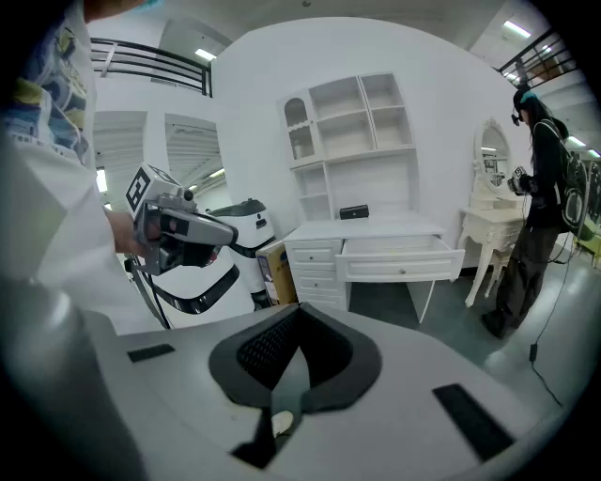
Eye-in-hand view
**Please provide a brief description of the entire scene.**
The photo is a wide-angle view of a bright indoor space with white walls, in which a white desk with upper shelves and drawers stands at the centre. On the left, someone in light clothing holds a grey handheld device bearing a black-and-white marker, while on the right a person in dark clothing stands near a white vanity table with a mirror. The dark jaws of a gripper are visible in the foreground.

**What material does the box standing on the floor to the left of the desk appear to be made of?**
Cardboard, by its appearance.

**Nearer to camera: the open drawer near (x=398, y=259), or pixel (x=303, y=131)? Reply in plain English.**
The closer one is the open drawer near (x=398, y=259).

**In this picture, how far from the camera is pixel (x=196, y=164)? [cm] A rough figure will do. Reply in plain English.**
Approximately 332 cm.

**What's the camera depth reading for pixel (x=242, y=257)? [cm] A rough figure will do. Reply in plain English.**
119 cm, roughly.

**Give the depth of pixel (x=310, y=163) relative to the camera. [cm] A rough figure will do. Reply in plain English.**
Close to 105 cm.

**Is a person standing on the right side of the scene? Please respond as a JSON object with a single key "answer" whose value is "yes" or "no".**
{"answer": "yes"}

